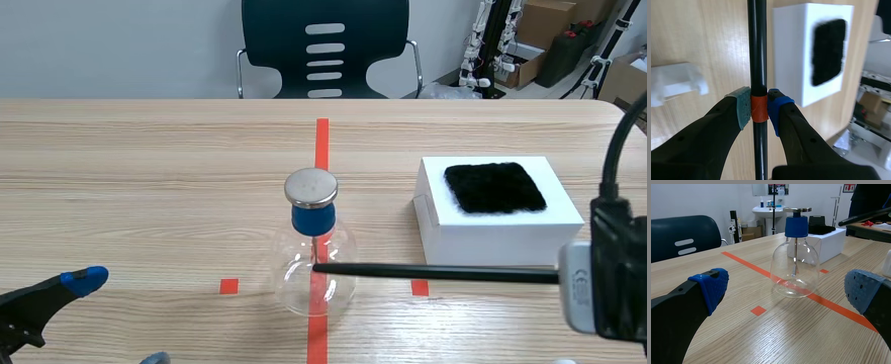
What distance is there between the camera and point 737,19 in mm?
215

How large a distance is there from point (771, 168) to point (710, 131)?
1.215 feet

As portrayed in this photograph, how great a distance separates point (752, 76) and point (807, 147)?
0.070m

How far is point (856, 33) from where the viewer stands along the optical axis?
402mm

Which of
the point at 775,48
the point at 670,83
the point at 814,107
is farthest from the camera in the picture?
the point at 814,107

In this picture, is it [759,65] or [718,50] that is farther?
[718,50]

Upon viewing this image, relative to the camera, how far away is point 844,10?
0.223 meters

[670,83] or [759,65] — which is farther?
[670,83]

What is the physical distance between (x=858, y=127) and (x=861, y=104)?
30.5 cm

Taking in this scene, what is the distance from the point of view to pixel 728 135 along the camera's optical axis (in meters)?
0.089

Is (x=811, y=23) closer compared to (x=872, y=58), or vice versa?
(x=811, y=23)

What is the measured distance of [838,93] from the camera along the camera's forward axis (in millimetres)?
454

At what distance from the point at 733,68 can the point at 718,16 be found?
7.7 centimetres

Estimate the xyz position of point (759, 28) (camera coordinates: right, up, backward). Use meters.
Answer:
(-0.009, 0.042, -0.102)

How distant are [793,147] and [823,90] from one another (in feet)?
0.656

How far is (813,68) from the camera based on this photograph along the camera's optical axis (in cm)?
22.3

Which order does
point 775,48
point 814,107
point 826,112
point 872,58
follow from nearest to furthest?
point 775,48
point 814,107
point 826,112
point 872,58

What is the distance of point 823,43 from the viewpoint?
21.6 cm

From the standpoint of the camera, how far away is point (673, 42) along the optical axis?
0.181 metres

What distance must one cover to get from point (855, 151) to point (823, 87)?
2379 mm

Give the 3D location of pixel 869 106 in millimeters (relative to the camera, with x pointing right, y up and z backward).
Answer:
(1270, -226, -1909)

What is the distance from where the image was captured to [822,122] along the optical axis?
462mm

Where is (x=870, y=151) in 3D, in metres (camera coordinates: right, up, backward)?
(1.348, -0.865, -2.013)
